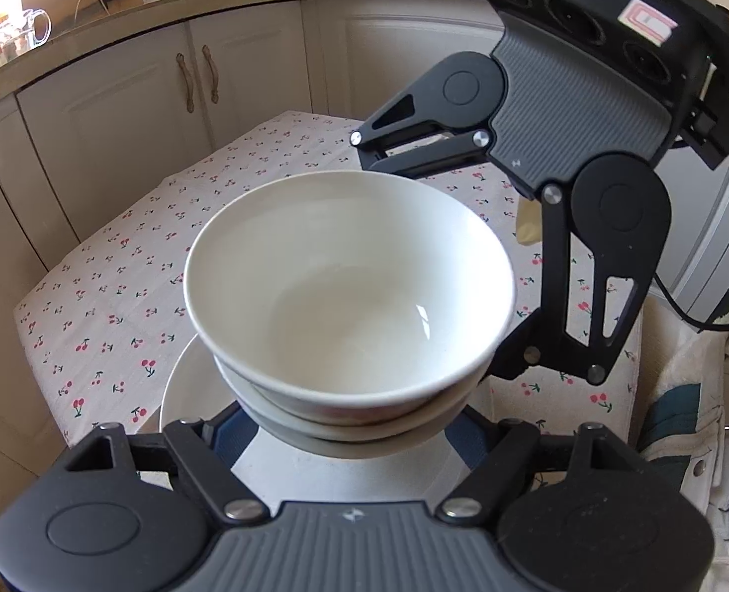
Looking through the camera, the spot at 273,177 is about 44.3 cm away.
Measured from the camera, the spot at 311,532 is 5.1 cm away.
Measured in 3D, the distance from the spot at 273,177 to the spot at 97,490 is 43.8 cm.
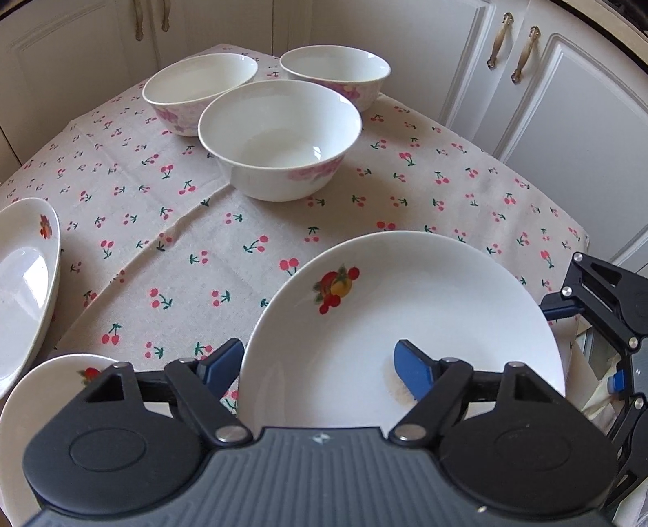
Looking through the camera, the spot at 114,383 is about 7.7 cm away.
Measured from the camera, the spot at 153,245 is 18.6 cm away.
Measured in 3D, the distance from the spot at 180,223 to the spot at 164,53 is 61.1 cm.
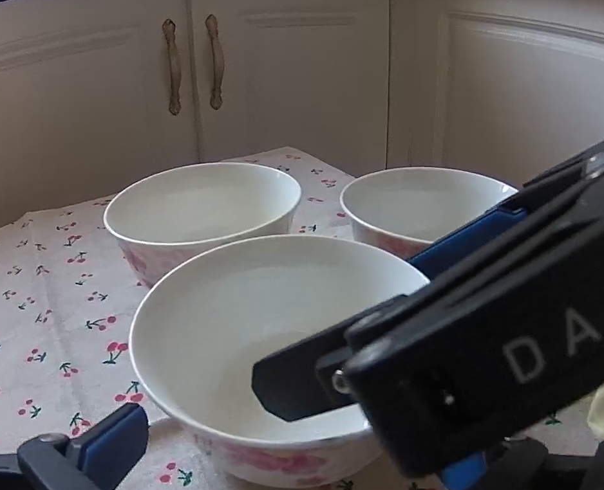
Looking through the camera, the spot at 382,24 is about 80.7 cm away.
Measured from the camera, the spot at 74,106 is 59.1 cm away.
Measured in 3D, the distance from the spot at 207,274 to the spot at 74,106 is 52.2 cm.
